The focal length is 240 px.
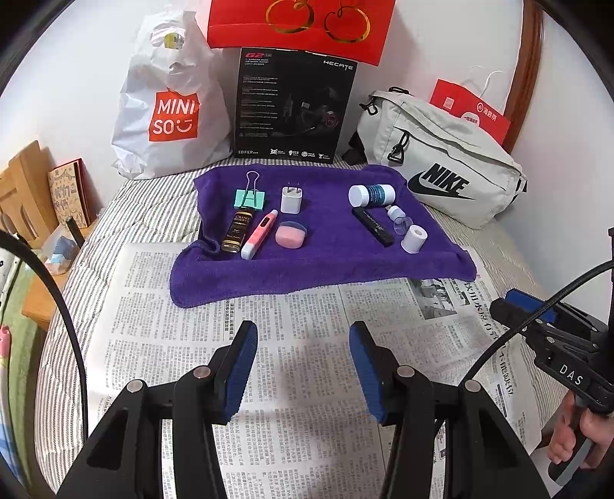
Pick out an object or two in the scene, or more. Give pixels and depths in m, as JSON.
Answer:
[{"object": "white shopping bag", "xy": [169, 104], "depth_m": 0.259}, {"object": "newspaper", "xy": [269, 384], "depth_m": 0.179}, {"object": "green binder clip", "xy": [250, 198], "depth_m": 0.316}, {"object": "purple towel", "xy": [326, 265], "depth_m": 0.233}]

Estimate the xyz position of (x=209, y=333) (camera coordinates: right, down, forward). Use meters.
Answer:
(-0.088, 0.062, 0.202)

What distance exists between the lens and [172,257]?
24.9cm

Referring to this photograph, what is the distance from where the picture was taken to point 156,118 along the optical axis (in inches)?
10.59

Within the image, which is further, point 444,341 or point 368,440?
point 444,341

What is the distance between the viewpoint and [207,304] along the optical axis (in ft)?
0.728

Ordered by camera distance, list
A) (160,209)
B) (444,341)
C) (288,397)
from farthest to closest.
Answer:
(160,209)
(444,341)
(288,397)

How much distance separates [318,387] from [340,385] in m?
0.020

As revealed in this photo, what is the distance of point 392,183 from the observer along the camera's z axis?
1.290ft

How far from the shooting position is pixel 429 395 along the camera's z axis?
2.43 inches

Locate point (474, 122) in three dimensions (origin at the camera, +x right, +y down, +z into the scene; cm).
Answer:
(41.5, -35.0, 37.9)

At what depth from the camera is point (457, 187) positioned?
14.47 inches

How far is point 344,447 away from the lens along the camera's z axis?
0.146 meters

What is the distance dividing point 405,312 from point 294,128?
37.9 cm

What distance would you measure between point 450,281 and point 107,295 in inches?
17.54

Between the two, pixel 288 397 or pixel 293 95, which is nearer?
pixel 288 397

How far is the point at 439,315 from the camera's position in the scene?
9.99 inches

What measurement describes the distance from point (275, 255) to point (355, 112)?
0.419 m
